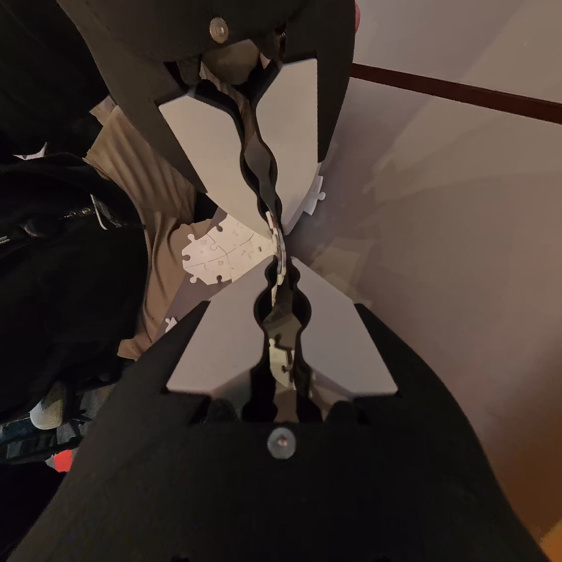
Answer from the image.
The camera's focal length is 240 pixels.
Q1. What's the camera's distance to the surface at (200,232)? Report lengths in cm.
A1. 38.9 centimeters

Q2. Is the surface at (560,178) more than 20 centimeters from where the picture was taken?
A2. No

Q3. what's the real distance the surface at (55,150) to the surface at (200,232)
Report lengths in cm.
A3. 30.9 centimeters

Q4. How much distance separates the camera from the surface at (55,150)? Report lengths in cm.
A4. 41.7 centimeters

